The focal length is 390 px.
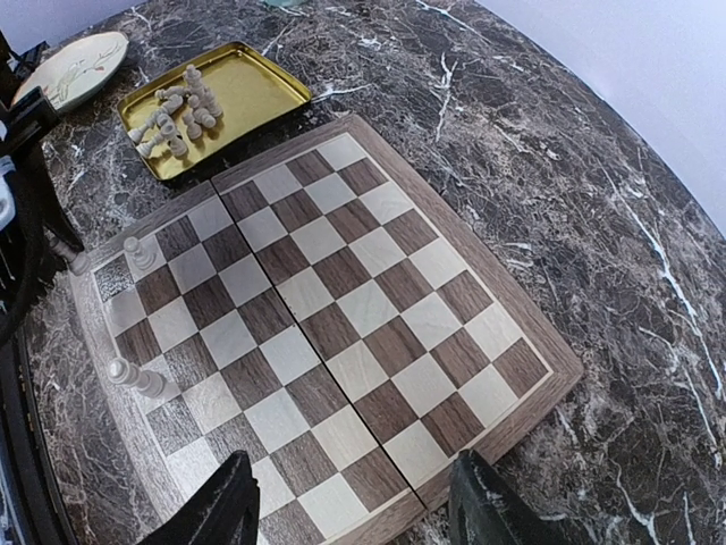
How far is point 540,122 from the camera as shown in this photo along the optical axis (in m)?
0.377

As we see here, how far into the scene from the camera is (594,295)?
11.22 inches

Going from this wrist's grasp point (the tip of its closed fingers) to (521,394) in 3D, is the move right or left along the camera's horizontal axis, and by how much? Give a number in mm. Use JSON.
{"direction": "right", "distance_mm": 108}

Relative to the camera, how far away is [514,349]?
240mm

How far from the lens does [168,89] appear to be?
389 millimetres

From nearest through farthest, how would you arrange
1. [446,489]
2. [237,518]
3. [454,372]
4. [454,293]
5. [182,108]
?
[237,518] < [446,489] < [454,372] < [454,293] < [182,108]

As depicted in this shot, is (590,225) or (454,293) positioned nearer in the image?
(454,293)

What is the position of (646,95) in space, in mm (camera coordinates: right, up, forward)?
(384, 232, 372)

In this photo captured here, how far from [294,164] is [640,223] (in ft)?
1.128

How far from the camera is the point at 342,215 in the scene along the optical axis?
11.11 inches

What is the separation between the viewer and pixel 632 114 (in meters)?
0.404

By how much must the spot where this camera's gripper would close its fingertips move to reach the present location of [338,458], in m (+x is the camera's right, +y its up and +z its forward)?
(-0.008, -0.055, 0.115)

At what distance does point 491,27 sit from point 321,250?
1.512 ft

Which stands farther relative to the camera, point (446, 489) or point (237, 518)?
point (446, 489)

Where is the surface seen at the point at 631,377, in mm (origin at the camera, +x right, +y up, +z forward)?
(227, -84, 253)

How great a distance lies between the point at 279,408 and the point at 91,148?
0.357 metres

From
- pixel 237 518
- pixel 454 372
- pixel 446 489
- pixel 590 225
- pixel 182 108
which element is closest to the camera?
pixel 237 518

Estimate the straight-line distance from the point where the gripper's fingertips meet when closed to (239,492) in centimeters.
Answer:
3.0

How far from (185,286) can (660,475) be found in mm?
398

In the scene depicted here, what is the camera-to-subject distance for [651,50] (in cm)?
33.0

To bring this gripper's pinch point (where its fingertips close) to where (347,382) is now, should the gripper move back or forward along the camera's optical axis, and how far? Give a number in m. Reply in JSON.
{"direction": "forward", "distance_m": 0.135}

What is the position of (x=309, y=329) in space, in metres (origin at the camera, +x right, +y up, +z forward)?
(-0.027, -0.035, 0.243)

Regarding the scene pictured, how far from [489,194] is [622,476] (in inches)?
10.32

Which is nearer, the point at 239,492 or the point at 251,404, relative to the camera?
the point at 239,492

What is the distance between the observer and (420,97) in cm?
38.4

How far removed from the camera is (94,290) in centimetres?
25.2

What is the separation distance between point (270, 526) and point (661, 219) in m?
0.452
